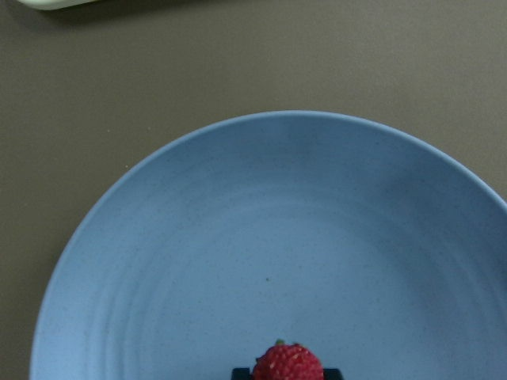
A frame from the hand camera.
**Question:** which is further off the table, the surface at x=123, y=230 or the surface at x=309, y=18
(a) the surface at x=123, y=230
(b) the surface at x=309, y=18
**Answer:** a

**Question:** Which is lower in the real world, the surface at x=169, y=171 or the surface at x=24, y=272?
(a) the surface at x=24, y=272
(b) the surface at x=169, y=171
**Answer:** a

